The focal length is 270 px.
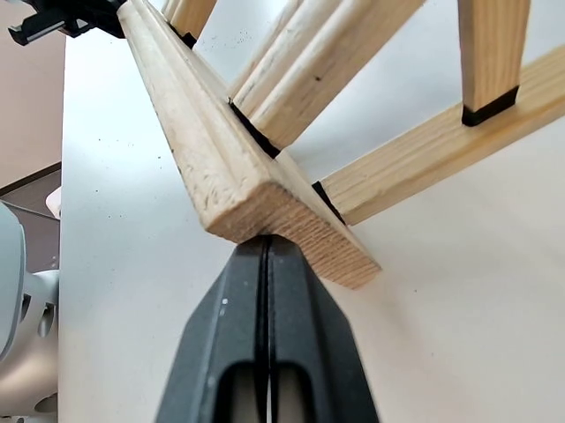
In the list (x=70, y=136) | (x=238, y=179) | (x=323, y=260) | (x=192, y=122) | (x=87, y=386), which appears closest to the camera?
(x=238, y=179)

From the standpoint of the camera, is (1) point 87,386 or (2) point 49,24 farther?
(2) point 49,24

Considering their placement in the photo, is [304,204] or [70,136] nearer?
[304,204]

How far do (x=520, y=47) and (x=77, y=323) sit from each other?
315 mm

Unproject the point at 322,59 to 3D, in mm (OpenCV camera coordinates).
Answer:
(15, -50, 81)

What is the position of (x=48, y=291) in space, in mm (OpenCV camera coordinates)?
(-190, 55, 226)

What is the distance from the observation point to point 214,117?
0.306 ft

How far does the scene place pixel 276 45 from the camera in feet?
0.28

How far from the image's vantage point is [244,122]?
97mm

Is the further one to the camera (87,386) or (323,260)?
(87,386)

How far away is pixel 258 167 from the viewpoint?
76mm

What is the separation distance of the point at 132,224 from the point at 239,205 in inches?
8.61

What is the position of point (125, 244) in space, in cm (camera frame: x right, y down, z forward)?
(-13.5, 1.6, 24.5)

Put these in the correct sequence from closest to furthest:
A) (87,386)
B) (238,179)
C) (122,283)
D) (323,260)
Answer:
(238,179) < (323,260) < (87,386) < (122,283)

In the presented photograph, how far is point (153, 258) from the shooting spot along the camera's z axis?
9.08 inches

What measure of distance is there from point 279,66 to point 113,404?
21.7 cm

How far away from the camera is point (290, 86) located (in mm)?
83

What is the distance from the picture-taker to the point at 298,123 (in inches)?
3.58

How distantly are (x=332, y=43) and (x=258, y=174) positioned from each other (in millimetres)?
45

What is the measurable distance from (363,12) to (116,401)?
23.8 cm

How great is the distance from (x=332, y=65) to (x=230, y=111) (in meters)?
0.04

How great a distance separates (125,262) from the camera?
23.4 cm

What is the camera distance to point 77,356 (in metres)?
0.20
